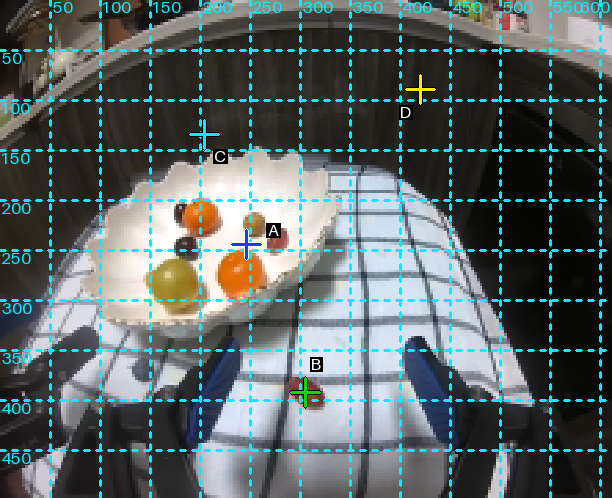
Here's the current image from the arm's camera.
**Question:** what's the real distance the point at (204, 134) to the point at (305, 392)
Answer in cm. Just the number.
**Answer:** 61.0

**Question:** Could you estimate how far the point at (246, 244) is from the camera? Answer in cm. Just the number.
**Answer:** 30.1

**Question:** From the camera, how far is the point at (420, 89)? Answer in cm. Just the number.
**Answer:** 47.7

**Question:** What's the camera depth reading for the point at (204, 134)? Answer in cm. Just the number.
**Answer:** 57.3

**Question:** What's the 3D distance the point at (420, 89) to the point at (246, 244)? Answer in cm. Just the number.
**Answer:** 50.7

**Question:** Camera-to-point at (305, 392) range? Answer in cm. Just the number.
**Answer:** 16.5

